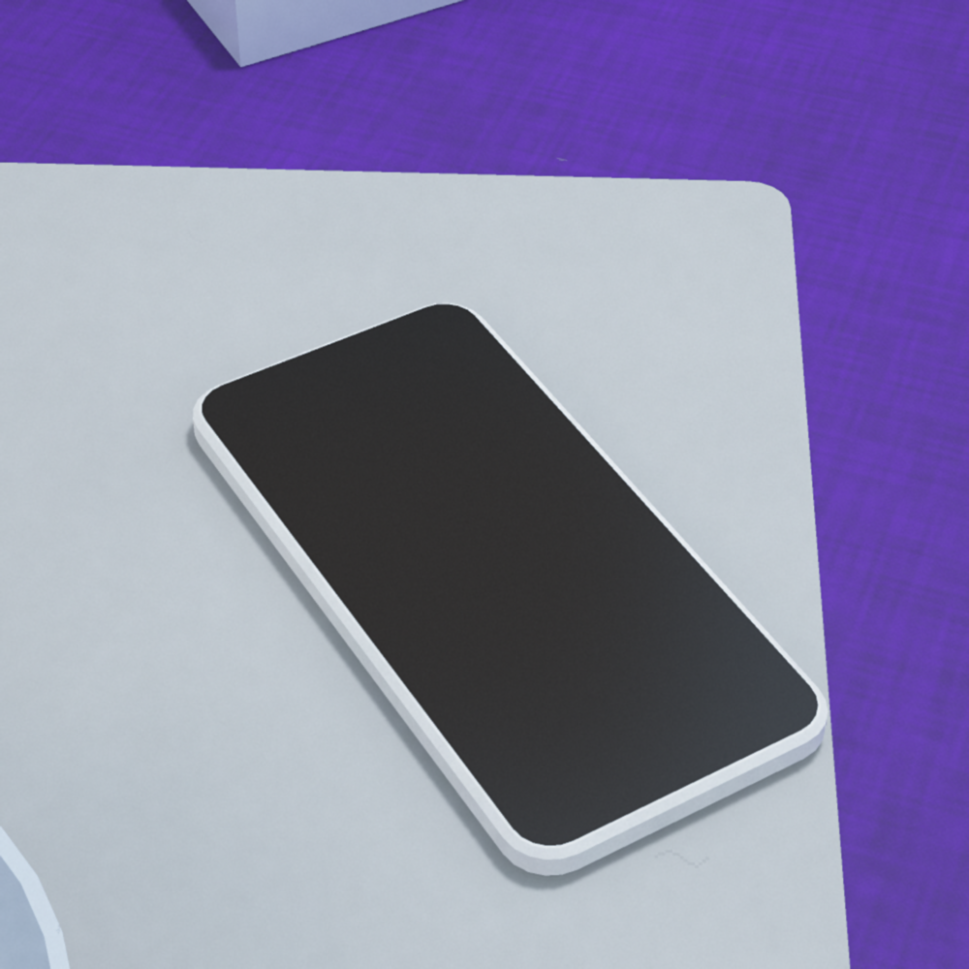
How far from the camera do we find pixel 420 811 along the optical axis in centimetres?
48.7

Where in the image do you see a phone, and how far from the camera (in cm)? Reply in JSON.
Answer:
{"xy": [508, 587], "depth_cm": 51.8}

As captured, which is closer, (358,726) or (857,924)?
(857,924)

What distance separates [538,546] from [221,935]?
0.112 m

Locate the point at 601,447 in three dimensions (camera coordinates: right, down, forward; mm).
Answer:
(26, -8, 560)

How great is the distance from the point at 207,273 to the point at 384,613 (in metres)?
0.128

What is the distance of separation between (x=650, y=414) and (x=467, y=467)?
0.163ft

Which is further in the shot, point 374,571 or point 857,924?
point 374,571

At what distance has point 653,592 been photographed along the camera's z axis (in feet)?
1.697

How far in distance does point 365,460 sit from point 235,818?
0.095 m

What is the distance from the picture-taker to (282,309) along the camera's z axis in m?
0.594

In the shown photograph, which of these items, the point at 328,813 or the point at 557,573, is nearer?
the point at 328,813

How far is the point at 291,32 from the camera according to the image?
0.664 meters

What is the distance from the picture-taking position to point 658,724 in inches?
19.37

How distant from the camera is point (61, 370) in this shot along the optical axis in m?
0.578

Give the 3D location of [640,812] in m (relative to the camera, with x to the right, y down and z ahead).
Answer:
(0.030, 0.063, 0.477)

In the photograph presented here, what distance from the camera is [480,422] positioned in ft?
1.817

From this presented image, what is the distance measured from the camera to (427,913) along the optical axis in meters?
0.470
